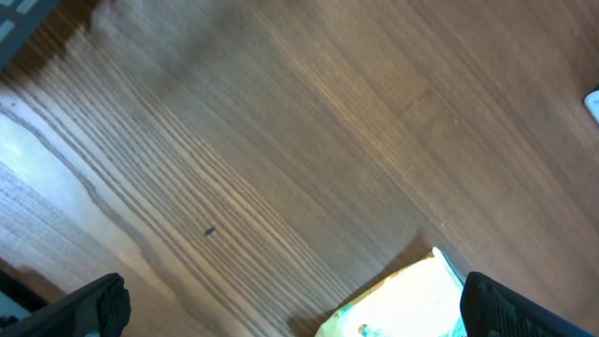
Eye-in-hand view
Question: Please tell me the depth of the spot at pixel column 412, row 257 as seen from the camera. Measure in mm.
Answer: 398

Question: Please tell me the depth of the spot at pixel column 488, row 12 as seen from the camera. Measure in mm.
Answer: 379

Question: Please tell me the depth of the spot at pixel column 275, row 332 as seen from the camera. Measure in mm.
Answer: 381

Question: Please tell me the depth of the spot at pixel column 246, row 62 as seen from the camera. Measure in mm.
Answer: 342

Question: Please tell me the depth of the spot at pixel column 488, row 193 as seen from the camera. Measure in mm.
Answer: 405

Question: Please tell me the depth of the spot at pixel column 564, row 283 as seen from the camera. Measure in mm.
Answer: 438

